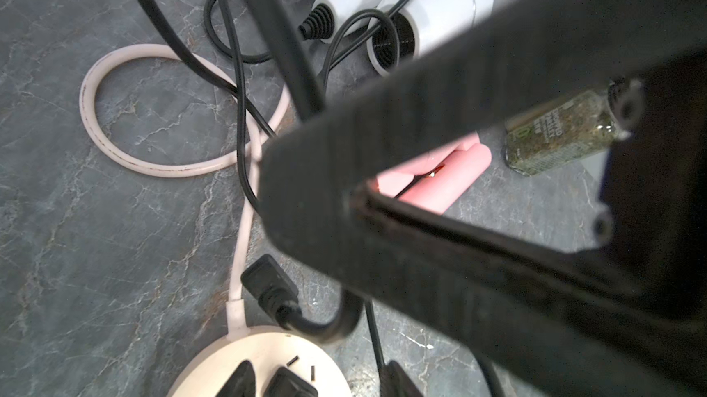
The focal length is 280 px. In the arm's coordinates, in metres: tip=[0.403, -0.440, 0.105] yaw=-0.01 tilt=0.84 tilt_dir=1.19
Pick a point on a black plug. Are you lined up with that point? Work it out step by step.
Black plug: at (291, 393)
Where the gripper would land if lowered straight down: (275, 345)
Offset right in the image ≈ 0.006 m
Offset up in the image ≈ -0.019 m
Image right, in the arm's axes = (cos(yaw), sin(yaw)) = (cos(-0.01), sin(-0.01)) = (1.000, -0.010)
Image up, in the arm's axes = (-sin(yaw), cos(yaw)) = (0.010, 1.000)
Move = offset right * image right + offset up * image up = 0.006 * (1.000, -0.010) + (-0.019) * (0.010, 1.000) = (0.006, -0.019) m
Goal = tip + move = (0.403, -0.440) + (0.006, -0.019) = (0.409, -0.459) m
Length of the move = sqrt(0.006^2 + (-0.019)^2) = 0.01992 m
Lined up (within 0.02 m)? 0.01992 < 0.02, so yes
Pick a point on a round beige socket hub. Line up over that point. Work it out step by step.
Round beige socket hub: at (210, 378)
Where the gripper would land if lowered straight down: (275, 345)
Offset right in the image ≈ -0.032 m
Offset up in the image ≈ -0.013 m
Image right, in the arm's axes = (cos(yaw), sin(yaw)) = (cos(-0.01), sin(-0.01)) = (1.000, -0.010)
Image up, in the arm's axes = (-sin(yaw), cos(yaw)) = (0.010, 1.000)
Move = offset right * image right + offset up * image up = -0.032 * (1.000, -0.010) + (-0.013) * (0.010, 1.000) = (-0.032, -0.013) m
Goal = tip + move = (0.403, -0.440) + (-0.032, -0.013) = (0.371, -0.453) m
Length of the move = sqrt((-0.032)^2 + (-0.013)^2) = 0.035 m
Lined up already (within 0.02 m)? 0.035 >= 0.02, so no
